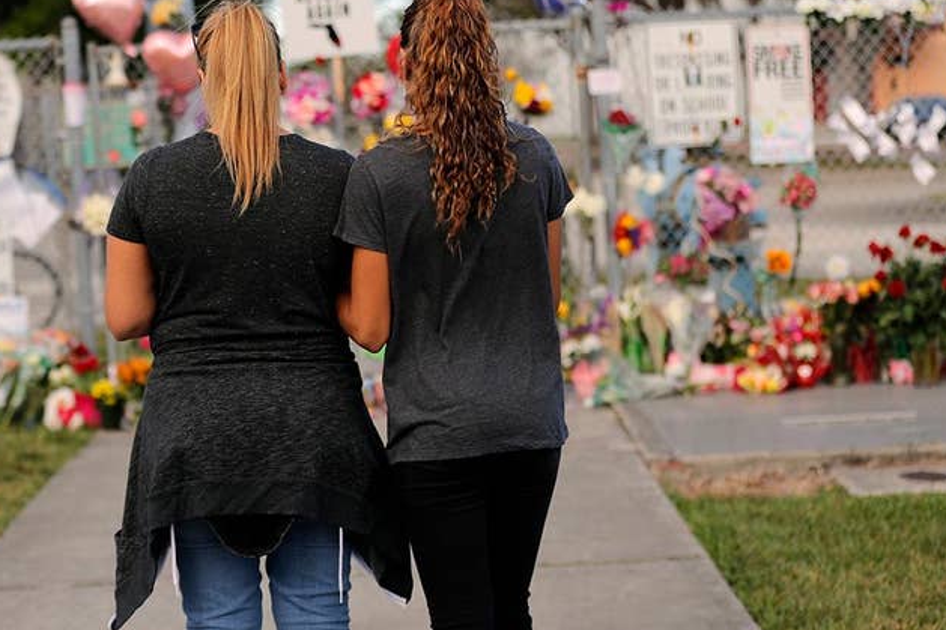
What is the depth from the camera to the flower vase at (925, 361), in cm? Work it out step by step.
Edge pixels: (929, 342), (929, 385)
Actual size across the line of sight ~ 20.3 cm
Size in pixels = 385 - 342 = 43 px
Focal length ~ 1700 px
Depth = focal length * actual size / size in pixels = 1700 * 20.3 / 43 = 802.6 cm
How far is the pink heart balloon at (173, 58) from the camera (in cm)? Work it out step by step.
Edge pixels: (170, 29), (170, 93)
Actual size across the line of sight ~ 32.1 cm
Size in pixels = 93 - 29 = 64 px
Depth = focal length * actual size / size in pixels = 1700 * 32.1 / 64 = 852.7 cm
